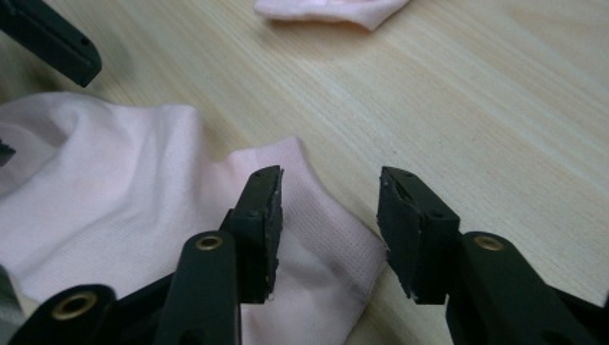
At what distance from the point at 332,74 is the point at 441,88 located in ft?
0.159

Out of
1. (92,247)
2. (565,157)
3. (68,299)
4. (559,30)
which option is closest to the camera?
(68,299)

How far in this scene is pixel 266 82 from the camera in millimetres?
146

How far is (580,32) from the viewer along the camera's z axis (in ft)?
0.456

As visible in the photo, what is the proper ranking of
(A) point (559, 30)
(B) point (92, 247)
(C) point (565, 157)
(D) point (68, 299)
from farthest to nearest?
(A) point (559, 30) → (C) point (565, 157) → (B) point (92, 247) → (D) point (68, 299)

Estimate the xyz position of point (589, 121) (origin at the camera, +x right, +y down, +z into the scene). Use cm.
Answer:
(11.4, -2.0, 12.4)

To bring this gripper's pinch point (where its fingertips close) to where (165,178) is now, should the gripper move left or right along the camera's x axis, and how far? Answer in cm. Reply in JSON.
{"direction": "left", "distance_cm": 5.9}

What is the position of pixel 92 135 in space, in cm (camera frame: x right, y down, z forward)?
(-8.7, -1.5, 12.8)

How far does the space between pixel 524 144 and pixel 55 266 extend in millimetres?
167

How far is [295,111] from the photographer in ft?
0.455

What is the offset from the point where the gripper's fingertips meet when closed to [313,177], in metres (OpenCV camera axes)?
(-0.005, -0.004, 0.013)

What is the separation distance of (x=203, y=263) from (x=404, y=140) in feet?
0.317

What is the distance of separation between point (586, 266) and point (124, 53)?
0.220 metres

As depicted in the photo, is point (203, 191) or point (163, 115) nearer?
point (203, 191)

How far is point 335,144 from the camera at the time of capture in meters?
0.131

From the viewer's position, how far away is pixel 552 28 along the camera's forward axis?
14.1 centimetres

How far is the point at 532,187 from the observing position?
4.60 inches

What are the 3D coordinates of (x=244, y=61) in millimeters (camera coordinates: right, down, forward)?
(-29, -54, 152)

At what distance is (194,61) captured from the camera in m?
0.155

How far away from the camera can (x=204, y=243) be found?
0.068 metres

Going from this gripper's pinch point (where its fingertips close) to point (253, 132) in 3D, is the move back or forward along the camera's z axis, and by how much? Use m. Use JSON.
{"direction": "forward", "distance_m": 0.024}

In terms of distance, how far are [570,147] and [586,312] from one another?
8.9 centimetres

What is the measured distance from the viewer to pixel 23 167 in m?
0.130

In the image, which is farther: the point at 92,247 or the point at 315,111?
the point at 315,111

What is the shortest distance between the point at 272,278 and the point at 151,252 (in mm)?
37

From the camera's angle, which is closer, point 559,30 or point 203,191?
point 203,191

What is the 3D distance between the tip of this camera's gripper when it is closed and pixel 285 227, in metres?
0.023
